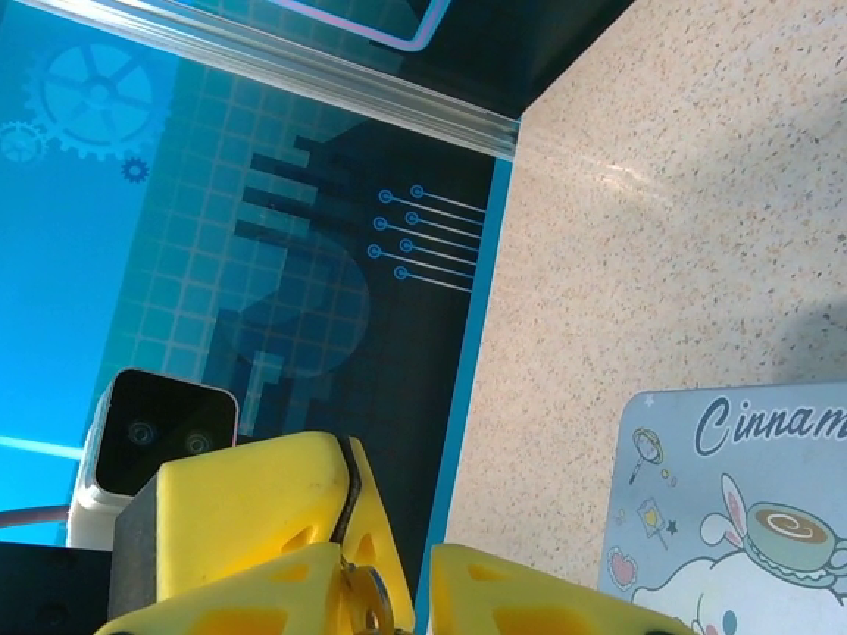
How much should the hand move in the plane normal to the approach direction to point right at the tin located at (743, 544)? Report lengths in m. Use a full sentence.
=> The in-plane displacement from the gripper axis to the tin located at (743, 544) amounts to 0.123 meters right and 0.071 meters down.
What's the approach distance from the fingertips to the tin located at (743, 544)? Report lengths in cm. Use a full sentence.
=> The gripper's remaining advance to be level with the tin located at (743, 544) is 7.9 centimeters.
